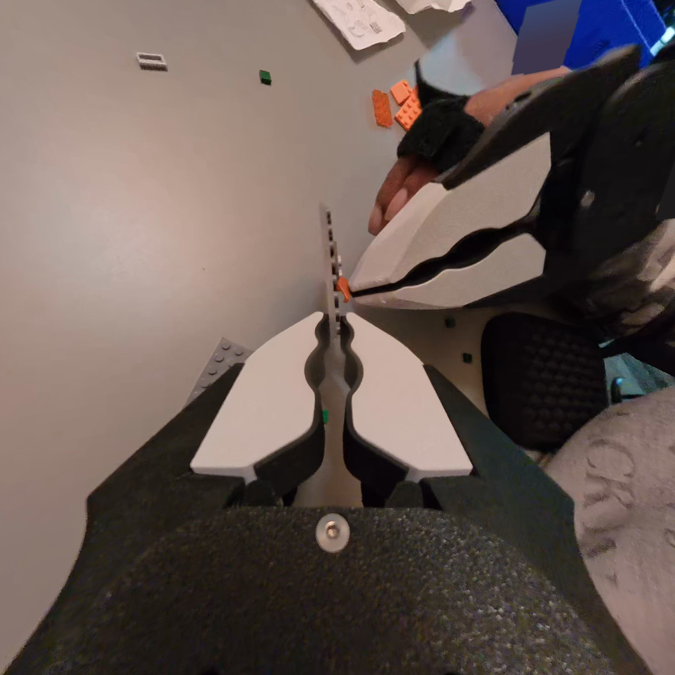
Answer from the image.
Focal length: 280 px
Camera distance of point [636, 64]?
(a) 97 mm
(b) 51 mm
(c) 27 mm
a
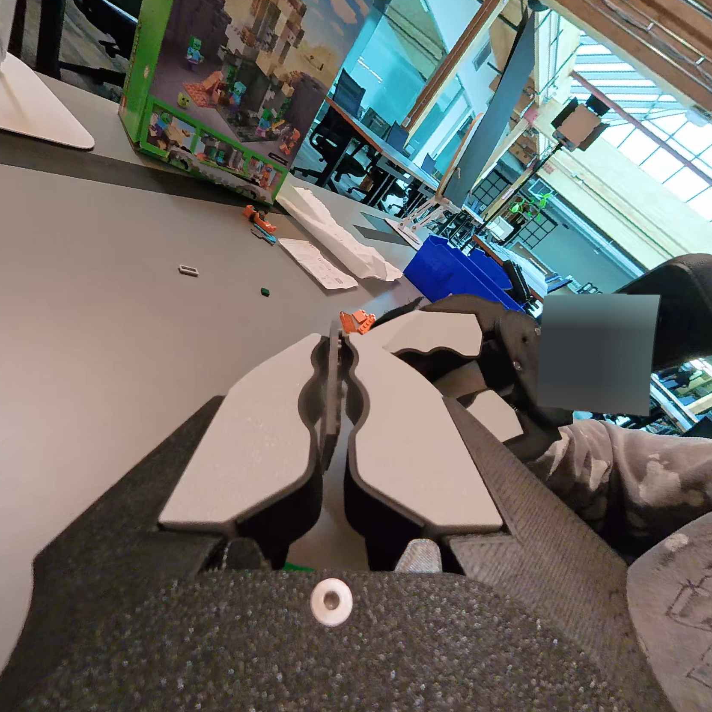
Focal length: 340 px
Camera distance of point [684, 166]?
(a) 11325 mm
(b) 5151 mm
b
